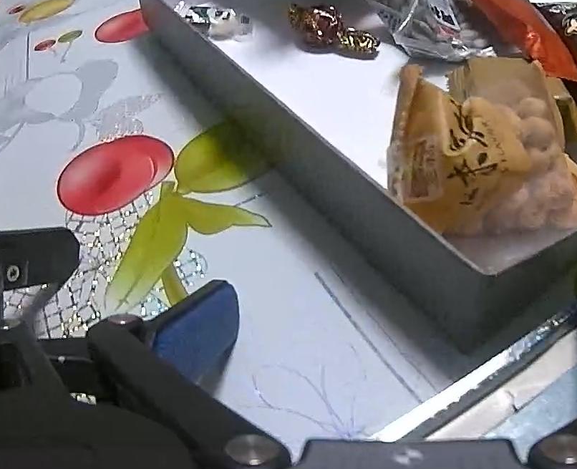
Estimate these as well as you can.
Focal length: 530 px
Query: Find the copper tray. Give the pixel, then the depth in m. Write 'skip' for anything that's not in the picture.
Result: skip
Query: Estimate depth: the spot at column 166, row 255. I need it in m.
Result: ~0.192 meters.
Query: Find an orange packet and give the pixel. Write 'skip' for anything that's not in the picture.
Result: column 517, row 23
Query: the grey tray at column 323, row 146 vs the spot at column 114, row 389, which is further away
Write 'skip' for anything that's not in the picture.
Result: The grey tray at column 323, row 146.
